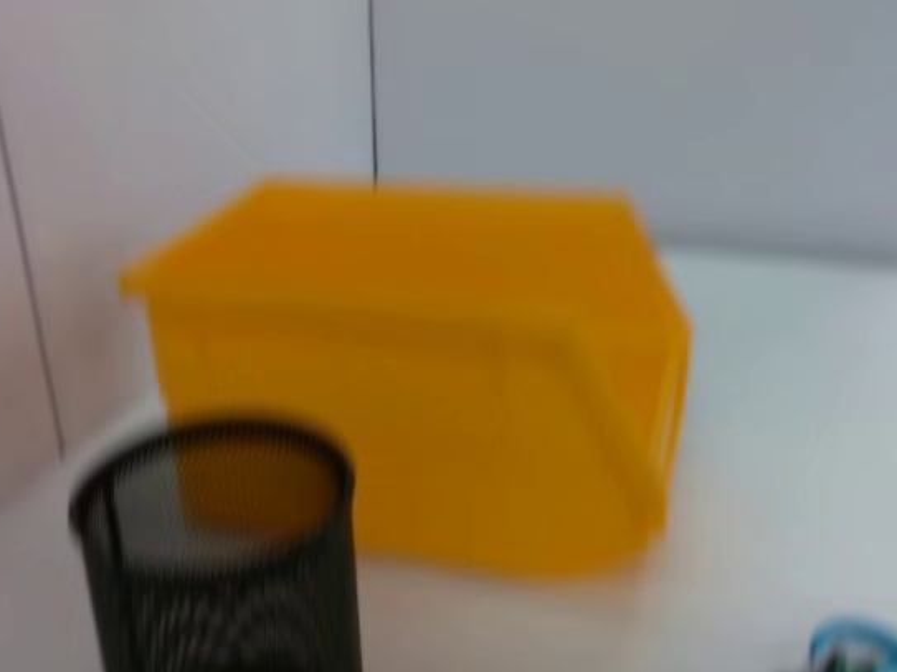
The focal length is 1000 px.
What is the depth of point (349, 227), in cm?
50.1
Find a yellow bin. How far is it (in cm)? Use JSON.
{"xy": [489, 344], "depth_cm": 36.1}
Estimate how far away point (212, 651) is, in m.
0.274
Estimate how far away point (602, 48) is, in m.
0.732
